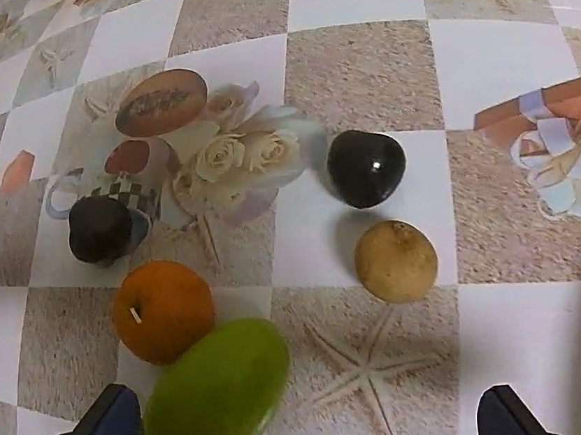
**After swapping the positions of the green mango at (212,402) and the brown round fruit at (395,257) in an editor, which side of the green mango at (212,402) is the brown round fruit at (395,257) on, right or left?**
Left.

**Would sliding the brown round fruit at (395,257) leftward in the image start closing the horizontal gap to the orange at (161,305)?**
Yes.

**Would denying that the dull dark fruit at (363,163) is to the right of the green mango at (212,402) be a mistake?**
Yes.

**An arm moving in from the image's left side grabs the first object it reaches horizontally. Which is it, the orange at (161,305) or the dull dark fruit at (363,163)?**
The orange.

